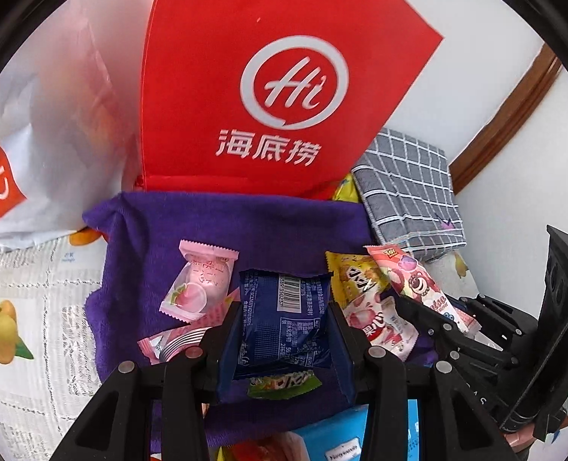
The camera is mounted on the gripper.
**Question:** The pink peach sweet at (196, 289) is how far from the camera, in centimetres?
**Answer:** Roughly 16.8 cm.

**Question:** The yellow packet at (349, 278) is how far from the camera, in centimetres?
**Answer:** Roughly 22.9 cm.

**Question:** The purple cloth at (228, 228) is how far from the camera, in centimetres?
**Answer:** Roughly 22.6 cm.

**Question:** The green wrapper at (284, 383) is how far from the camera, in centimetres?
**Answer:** Roughly 13.2 cm.

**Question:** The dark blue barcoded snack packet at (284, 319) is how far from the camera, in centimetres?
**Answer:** Roughly 10.2 cm.

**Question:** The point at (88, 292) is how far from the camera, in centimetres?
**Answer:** Roughly 14.2 cm.

